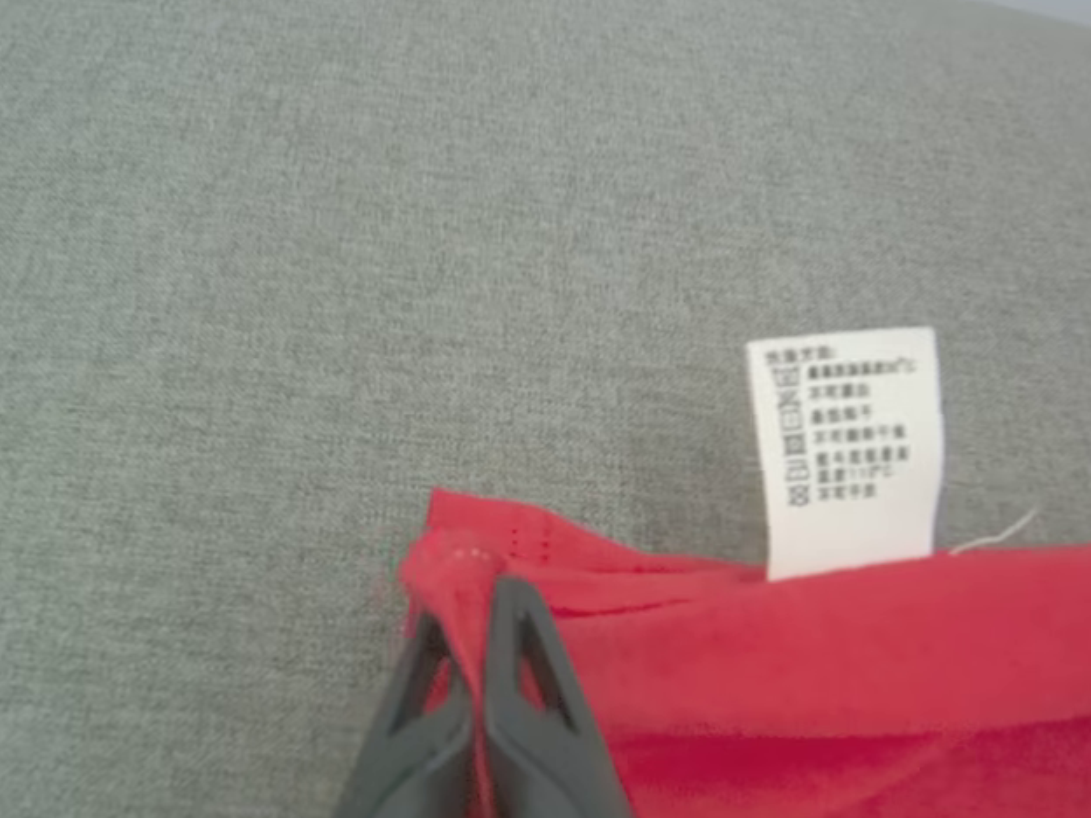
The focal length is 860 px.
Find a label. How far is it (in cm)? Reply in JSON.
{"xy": [848, 448], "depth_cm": 11.2}
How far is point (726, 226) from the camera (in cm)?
17.9
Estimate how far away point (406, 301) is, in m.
0.162
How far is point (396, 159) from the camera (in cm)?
17.9
